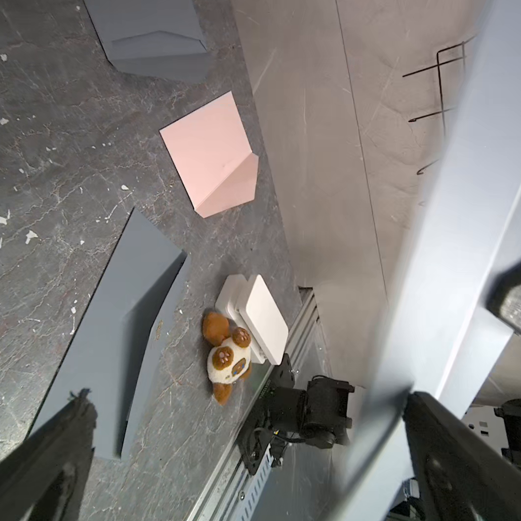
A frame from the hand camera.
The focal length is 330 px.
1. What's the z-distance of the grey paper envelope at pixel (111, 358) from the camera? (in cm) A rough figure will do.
33
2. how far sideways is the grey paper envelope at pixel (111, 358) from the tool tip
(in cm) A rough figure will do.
left: 14
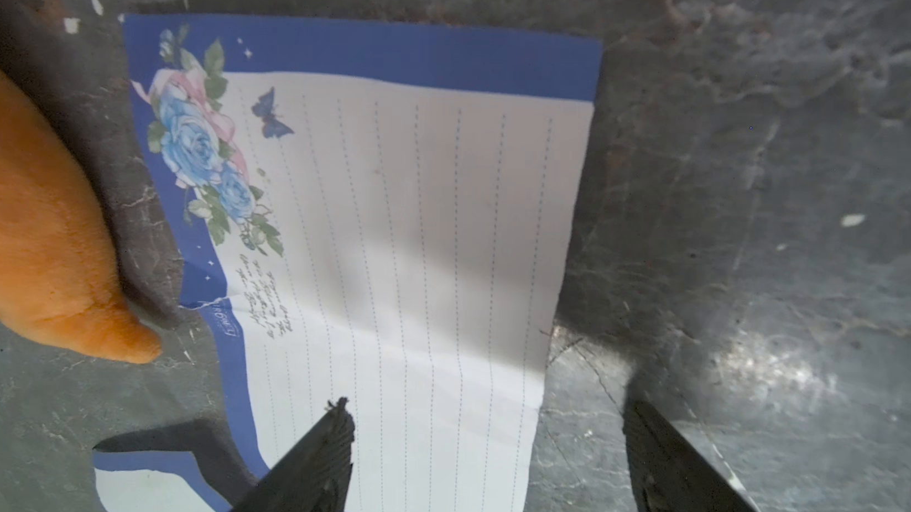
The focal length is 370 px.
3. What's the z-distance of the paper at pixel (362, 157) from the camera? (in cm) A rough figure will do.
9
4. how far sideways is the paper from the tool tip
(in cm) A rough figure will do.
left: 3
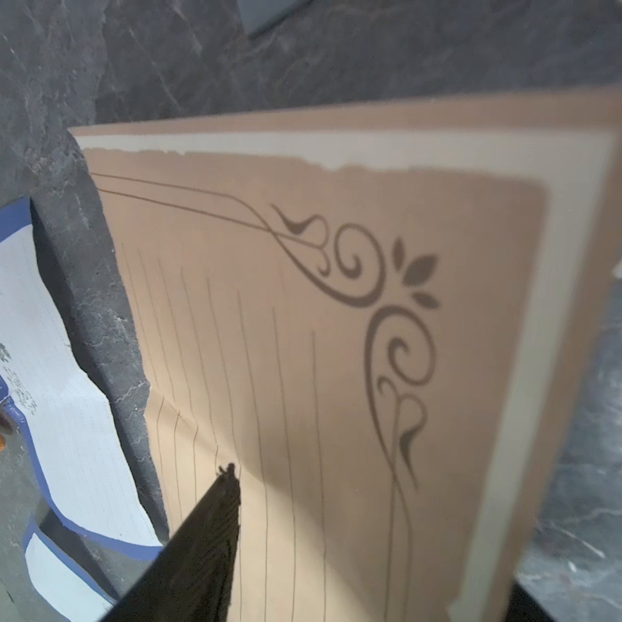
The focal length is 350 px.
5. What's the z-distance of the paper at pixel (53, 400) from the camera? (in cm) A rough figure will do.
18
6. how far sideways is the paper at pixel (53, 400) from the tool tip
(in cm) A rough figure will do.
left: 14
